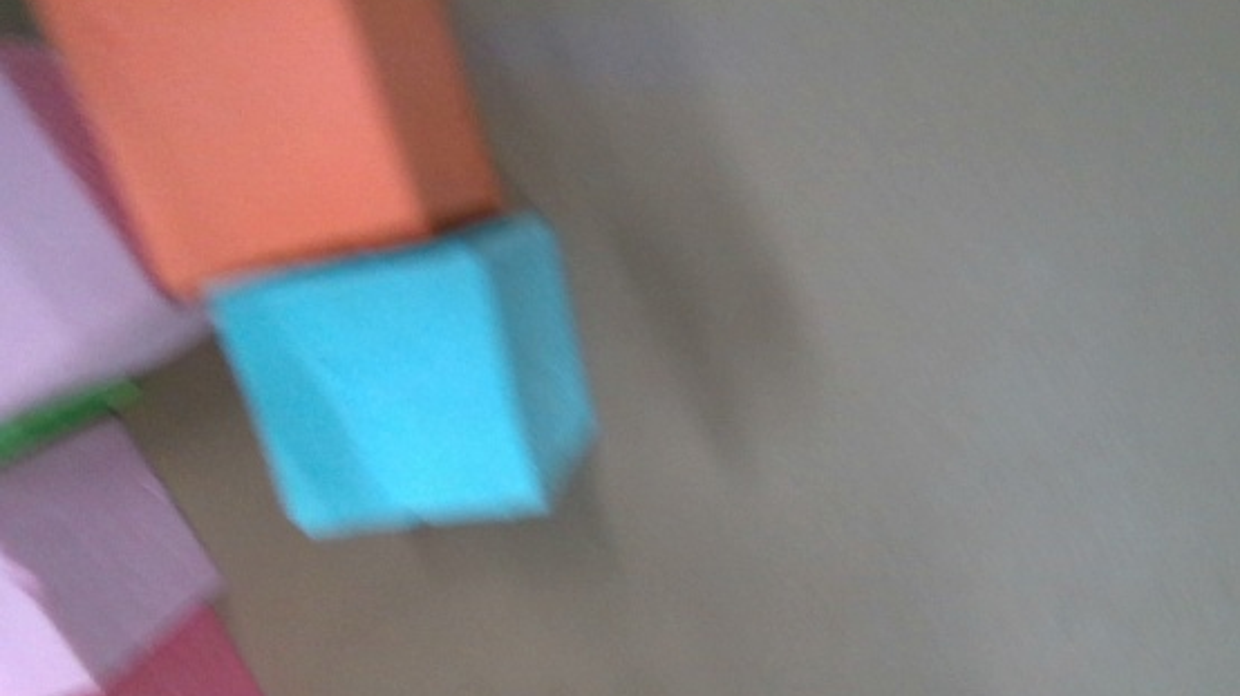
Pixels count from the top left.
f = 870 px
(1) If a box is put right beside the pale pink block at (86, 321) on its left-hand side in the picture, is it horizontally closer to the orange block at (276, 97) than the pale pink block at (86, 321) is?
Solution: no
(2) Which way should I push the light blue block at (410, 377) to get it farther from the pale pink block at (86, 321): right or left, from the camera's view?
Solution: right
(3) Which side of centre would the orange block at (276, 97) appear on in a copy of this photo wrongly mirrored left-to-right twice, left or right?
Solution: left
